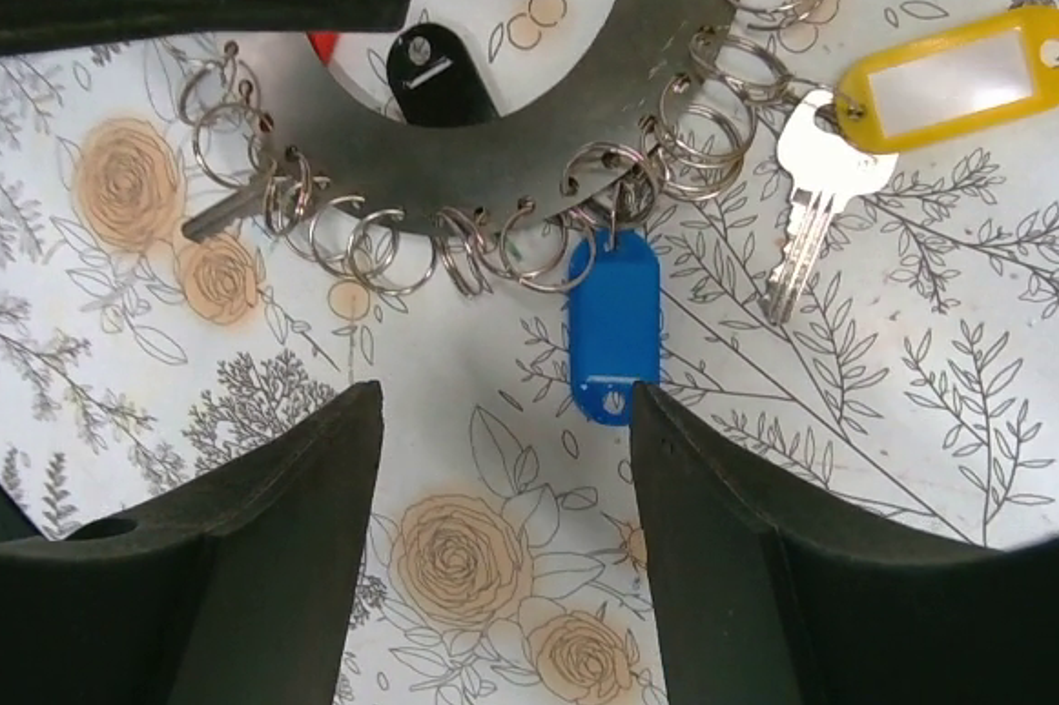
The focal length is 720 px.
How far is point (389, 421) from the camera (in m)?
0.20
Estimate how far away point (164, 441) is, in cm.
21.9
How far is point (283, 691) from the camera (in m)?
0.09
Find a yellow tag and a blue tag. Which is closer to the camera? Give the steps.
Yellow tag: pixel (1012, 64), depth ~ 14.6 cm
Blue tag: pixel (615, 314), depth ~ 17.1 cm
Compare the depths: 14.6 < 17.1
Closer: yellow tag
